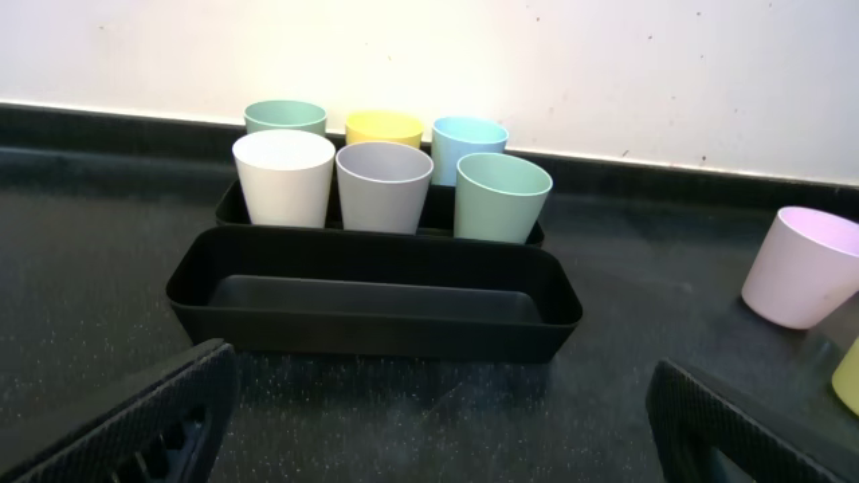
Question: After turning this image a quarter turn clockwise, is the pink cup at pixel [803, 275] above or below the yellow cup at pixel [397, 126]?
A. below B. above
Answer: A

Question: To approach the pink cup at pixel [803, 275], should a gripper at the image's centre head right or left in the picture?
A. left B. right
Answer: B

